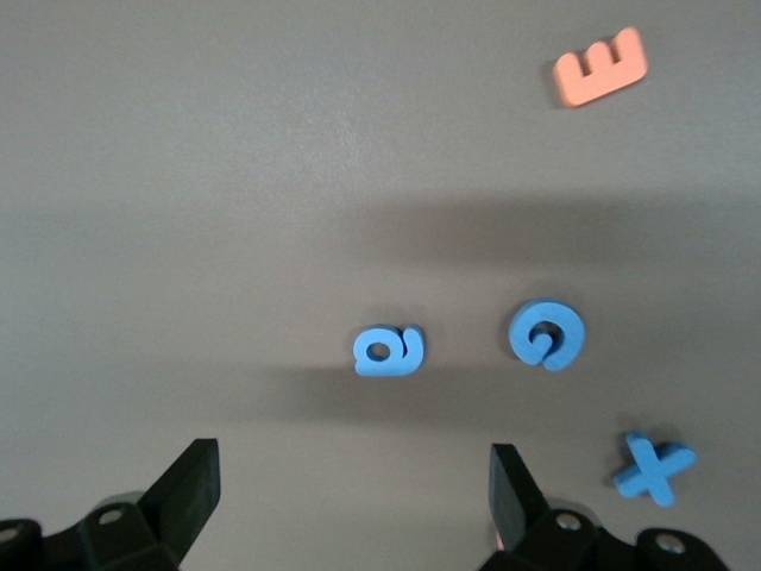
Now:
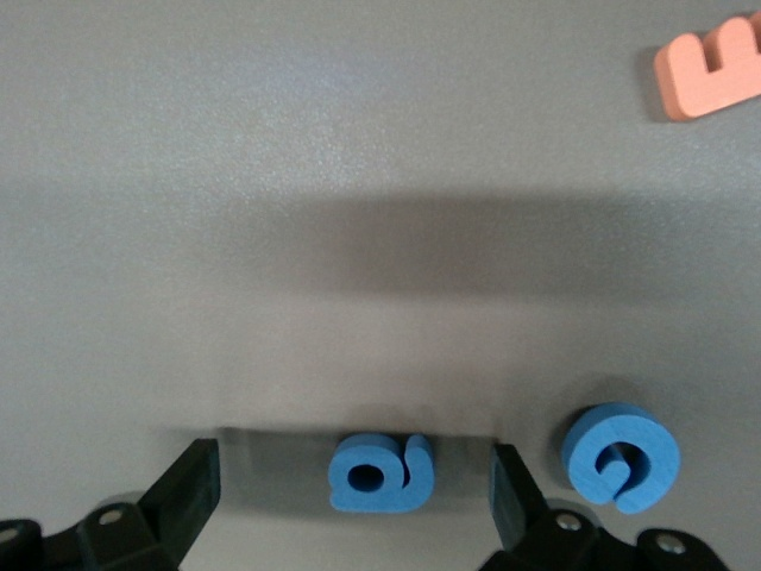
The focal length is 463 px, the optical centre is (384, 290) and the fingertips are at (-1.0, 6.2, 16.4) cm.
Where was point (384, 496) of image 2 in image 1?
[391, 364]
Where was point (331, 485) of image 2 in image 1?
[355, 358]
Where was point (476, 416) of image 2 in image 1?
[450, 310]
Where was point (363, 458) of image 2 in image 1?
[376, 338]
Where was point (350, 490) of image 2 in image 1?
[368, 361]
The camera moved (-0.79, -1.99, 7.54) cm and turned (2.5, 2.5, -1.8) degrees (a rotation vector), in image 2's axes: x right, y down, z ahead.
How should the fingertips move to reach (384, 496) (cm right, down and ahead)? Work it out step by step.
In image 1: (391, 364)
Lens distortion: small
With the camera's turn undone = (391, 364) rotated by (-2.5, -2.5, 1.8) degrees = (368, 385)
Disparity in y = 385 - 496 = -111 px
Pixels from centre = 385 - 290 = 95 px
Depth = (focal length * move down - pixels from centre * move ahead) / disparity = (463 * (-1.99) - 95 * 7.54) / (-111) = (-921.37 - 716.3) / (-111) = -1637.67 / (-111) = 14.8 cm
Right of the camera = (x - centre x) * depth / focal length = (384 - 384) * 14.8 / 463 = 0.0 cm
Down from the camera = (y - centre y) * depth / focal length = (496 - 290) * 14.8 / 463 = 6.6 cm
From the fingertips = (right, down, depth) - fingertips = (0.0, 6.6, 14.8) - (-1.0, 6.2, 16.4) = (1.0, 0.4, -1.6) cm
Between the fingers? yes
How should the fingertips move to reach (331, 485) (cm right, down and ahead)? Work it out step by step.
In image 1: (355, 358)
Lens distortion: small
With the camera's turn undone = (355, 358) rotated by (-2.5, -2.5, 1.8) degrees = (332, 378)
Disparity in y = 378 - 485 = -107 px
Pixels from centre = 378 - 290 = 88 px
Depth = (focal length * move down - pixels from centre * move ahead) / disparity = (463 * (-1.99) - 88 * 7.54) / (-107) = (-921.37 - 663.52) / (-107) = -1584.89 / (-107) = 14.8 cm
Right of the camera = (x - centre x) * depth / focal length = (331 - 384) * 14.8 / 463 = -1.7 cm
Down from the camera = (y - centre y) * depth / focal length = (485 - 290) * 14.8 / 463 = 6.2 cm
From the fingertips = (right, down, depth) - fingertips = (-1.7, 6.2, 14.8) - (-1.0, 6.2, 16.4) = (-0.7, 0.0, -1.6) cm
Between the fingers? yes
